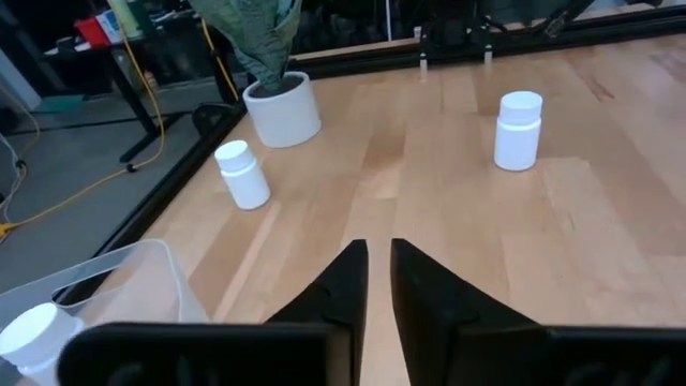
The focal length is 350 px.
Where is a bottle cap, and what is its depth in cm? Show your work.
Position in the image: (520, 102)
Edge pixels: (501, 107), (541, 107)
Size in the image = 541 - 501 = 40 px
Real size ≈ 3.4 cm
Depth = focal length · real size / size in the image = 350 · 3.4 / 40 = 29.8 cm
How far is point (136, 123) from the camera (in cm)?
291.3
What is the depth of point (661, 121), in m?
0.36
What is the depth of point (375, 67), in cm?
63.3
